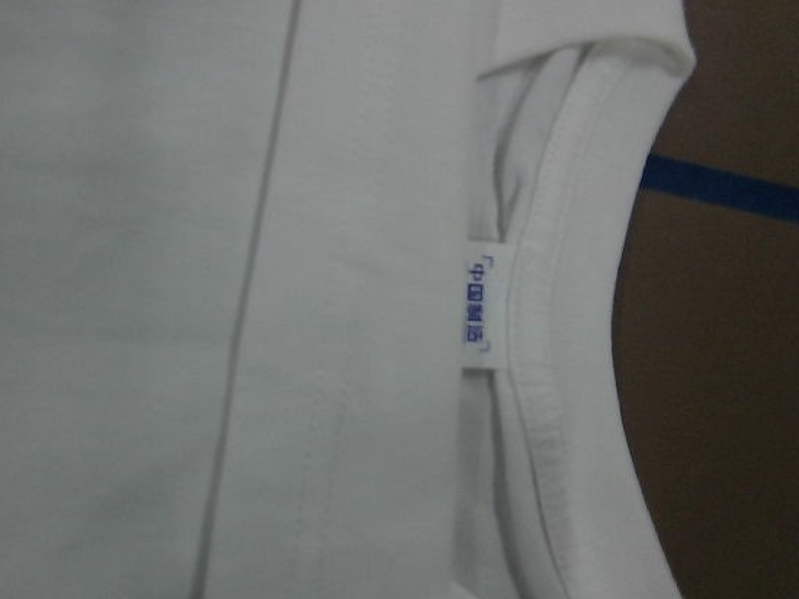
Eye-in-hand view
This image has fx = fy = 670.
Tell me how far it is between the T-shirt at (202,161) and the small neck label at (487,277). 70 millimeters
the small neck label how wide 11 millimeters
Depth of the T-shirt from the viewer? 140 millimeters
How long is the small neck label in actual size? 29 millimeters
